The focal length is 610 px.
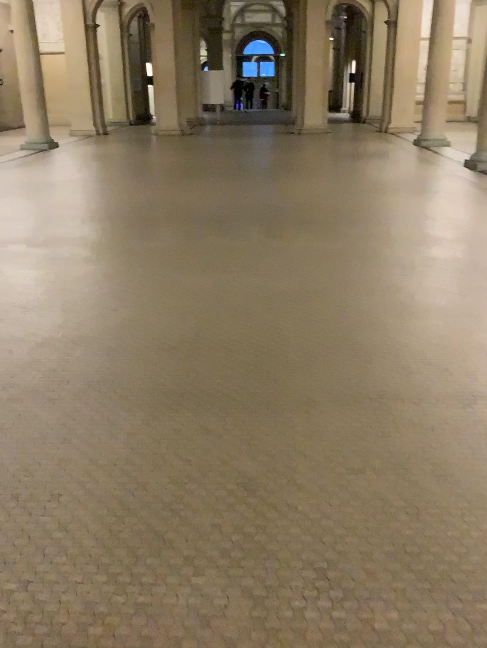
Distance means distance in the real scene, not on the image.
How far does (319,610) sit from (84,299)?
3.12 m

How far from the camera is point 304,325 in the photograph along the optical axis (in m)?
3.94

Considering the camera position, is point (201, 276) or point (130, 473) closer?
point (130, 473)

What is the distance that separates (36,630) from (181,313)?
2575 mm

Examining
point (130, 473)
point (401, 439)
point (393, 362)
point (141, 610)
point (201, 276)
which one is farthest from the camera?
point (201, 276)

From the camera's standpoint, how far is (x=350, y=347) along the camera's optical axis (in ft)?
11.8

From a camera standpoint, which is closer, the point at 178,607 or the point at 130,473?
the point at 178,607

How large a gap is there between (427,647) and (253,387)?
64.5 inches

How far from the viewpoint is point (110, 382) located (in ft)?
10.6

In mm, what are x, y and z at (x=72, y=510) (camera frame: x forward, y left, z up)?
(2250, 628, -689)

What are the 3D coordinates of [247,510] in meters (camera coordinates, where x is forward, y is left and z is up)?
(2.25, -0.01, -0.69)

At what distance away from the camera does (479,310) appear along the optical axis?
4.17 meters

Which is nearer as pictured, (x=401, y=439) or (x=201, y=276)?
(x=401, y=439)

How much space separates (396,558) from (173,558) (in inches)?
29.1

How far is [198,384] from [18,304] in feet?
5.98

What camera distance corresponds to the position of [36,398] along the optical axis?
3.06 meters

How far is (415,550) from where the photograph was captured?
205cm

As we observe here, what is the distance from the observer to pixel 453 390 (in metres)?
3.11

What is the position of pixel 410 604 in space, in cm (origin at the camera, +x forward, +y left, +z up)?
(184, -50, -85)

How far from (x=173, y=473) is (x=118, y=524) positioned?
13.7 inches

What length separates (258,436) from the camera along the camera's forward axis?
2725 mm

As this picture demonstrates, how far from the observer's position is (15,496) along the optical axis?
91.9 inches

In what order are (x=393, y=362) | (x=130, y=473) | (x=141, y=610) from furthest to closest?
(x=393, y=362)
(x=130, y=473)
(x=141, y=610)
